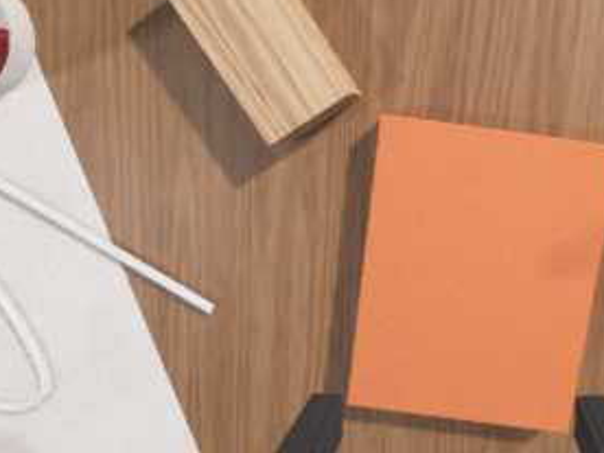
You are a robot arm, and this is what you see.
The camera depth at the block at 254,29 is 10in.
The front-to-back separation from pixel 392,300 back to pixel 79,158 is 2in.
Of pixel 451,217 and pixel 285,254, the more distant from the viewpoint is pixel 285,254.
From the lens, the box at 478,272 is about 10in away.
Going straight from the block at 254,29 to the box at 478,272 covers 6in.
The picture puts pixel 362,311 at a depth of 10in.
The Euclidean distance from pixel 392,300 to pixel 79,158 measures 7in.
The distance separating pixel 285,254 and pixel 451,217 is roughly 4in.
